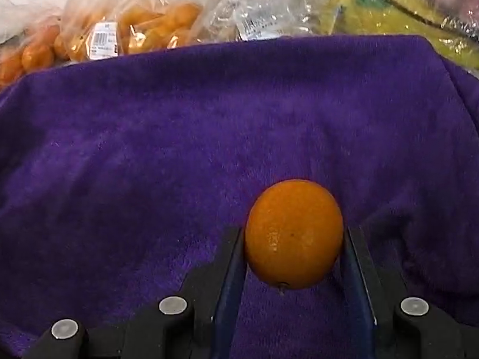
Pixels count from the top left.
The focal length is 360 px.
Verify: width of the orange at <294, 222> > 0.067 m? Yes or no?
Answer:
No.
Quick check: how far is the purple towel at <115, 171> from the orange at <294, 222> in m?
Answer:
Approximately 0.146 m.
Can you tell how far the purple towel at <115, 171> is from the camera in m?
Answer:
Approximately 0.203 m.
Quick one: depth of the orange at <294, 222> in m?
Answer:
Approximately 0.106 m.
